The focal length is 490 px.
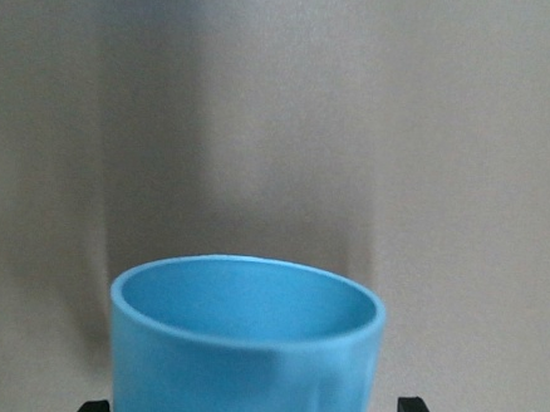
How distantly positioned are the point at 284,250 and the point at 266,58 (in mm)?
69

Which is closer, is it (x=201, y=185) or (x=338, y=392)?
(x=338, y=392)

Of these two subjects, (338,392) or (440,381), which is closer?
(338,392)

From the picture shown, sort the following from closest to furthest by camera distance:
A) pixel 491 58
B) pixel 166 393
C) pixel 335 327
pixel 166 393 → pixel 335 327 → pixel 491 58

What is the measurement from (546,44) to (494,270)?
90 mm

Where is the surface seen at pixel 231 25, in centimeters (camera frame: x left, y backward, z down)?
(1.5, -17.3, -6.3)

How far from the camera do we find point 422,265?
7.33 inches

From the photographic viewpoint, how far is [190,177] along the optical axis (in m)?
0.173

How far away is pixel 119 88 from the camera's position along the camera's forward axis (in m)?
0.169

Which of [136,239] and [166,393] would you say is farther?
[136,239]

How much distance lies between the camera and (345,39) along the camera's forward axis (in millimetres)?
178

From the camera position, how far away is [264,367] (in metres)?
0.107

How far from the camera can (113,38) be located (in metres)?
0.169

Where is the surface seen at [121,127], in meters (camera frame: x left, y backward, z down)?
(0.053, -0.170, -0.027)

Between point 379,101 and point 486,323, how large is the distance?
0.099m

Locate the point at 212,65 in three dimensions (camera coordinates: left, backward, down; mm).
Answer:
(22, -173, -49)

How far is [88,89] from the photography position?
0.552 feet

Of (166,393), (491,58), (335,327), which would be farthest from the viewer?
(491,58)

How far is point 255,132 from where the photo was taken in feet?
0.576

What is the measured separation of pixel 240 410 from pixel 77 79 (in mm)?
122

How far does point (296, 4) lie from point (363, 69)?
0.108 feet

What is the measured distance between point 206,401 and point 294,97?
0.111 metres

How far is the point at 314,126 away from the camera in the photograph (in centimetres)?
17.8
